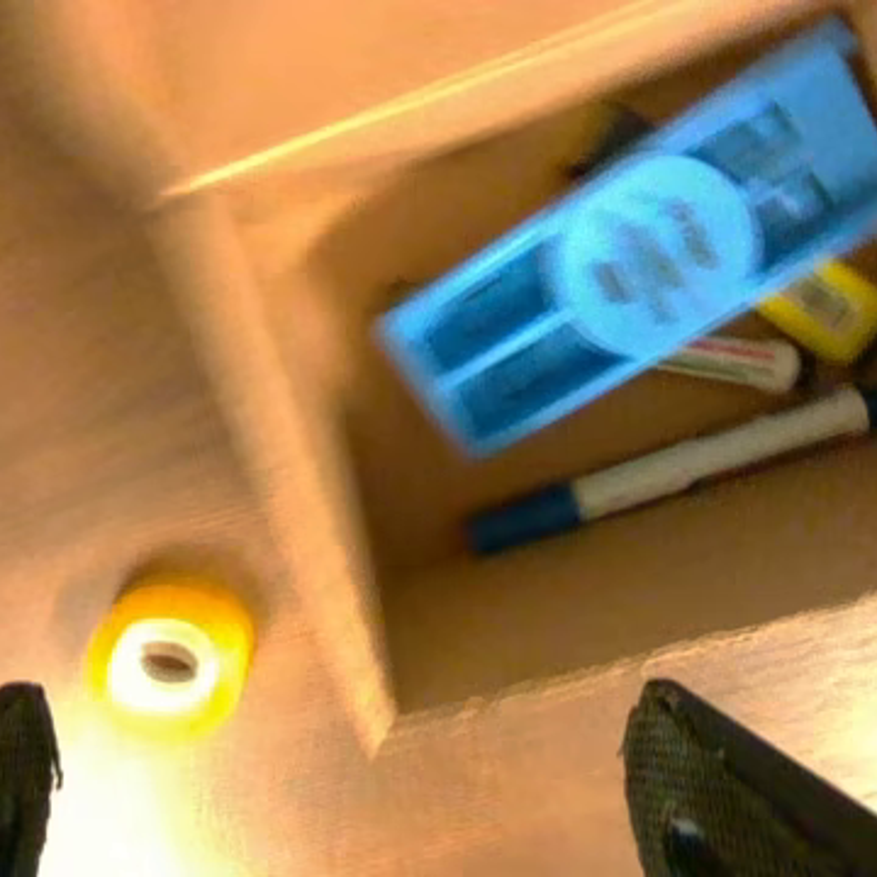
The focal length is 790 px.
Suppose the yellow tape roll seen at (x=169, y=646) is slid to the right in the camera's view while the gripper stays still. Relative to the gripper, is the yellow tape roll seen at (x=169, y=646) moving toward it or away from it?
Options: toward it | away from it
toward it
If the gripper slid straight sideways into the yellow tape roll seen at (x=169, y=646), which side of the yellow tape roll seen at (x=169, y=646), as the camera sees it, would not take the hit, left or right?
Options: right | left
left
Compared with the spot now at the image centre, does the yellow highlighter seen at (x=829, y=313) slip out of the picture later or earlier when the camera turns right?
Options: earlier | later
later
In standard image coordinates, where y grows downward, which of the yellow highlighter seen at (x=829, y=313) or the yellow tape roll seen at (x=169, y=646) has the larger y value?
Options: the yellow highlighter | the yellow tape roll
the yellow tape roll
